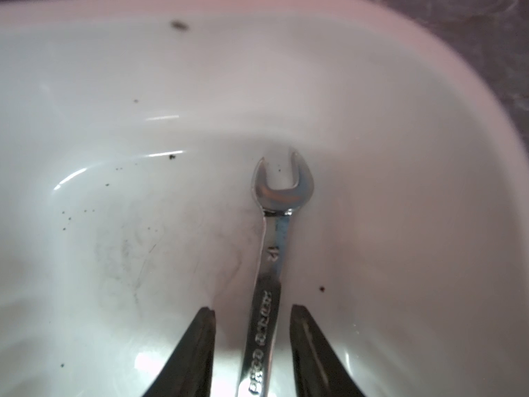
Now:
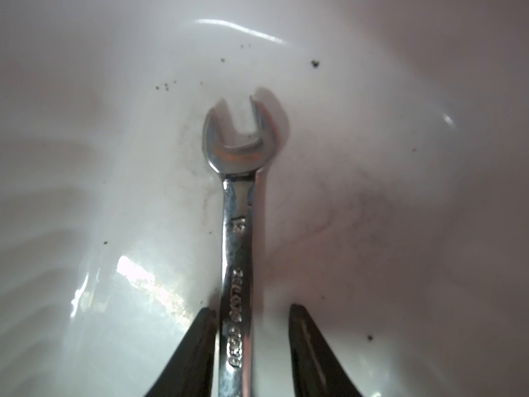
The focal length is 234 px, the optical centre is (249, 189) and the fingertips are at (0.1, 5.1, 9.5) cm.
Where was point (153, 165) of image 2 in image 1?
[83, 288]
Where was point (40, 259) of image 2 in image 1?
out of view
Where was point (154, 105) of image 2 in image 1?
[67, 241]
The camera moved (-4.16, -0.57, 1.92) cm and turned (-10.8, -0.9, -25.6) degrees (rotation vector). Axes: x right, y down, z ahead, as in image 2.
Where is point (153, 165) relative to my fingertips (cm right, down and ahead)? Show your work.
Same point in image 1: (83, 288)
Lens distortion: small
Without the rotation = (83, 288) rotated by (10.8, 0.9, 25.6) degrees = (77, 164)
Shift in x = 77 - 153 = -76 px
Pixels from centre = 77 - 249 = -172 px
Depth = (focal length * move right - pixels from centre * move ahead) / shift = (234 * (-4.16) - (-172) * 1.92) / (-76) = (-973.44 - (-330.24)) / (-76) = -643.2 / (-76) = 8.5 cm
Right of the camera = (x - centre x) * depth / focal length = (153 - 249) * 8.5 / 234 = -3.5 cm
Down from the camera = (y - centre y) * depth / focal length = (165 - 189) * 8.5 / 234 = -0.9 cm
Offset = (right, down, depth) - fingertips = (-3.5, -0.9, 8.5) - (0.1, 5.1, 9.5) = (-3.6, -6.0, -1.0) cm
Would the fingertips close on that exact spot? no
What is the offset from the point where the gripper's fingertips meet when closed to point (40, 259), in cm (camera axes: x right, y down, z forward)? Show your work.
Same point in image 1: out of view, so can't triangulate
Estimated depth ≈ 8.9 cm
Right of the camera ≈ -8.0 cm
Down from the camera ≈ 2.5 cm
Offset = (right, down, depth) - fingertips = (-8.0, 2.5, 8.9) - (0.1, 5.1, 9.5) = (-8.1, -2.6, -0.6) cm
Would the fingertips close on that exact spot? no
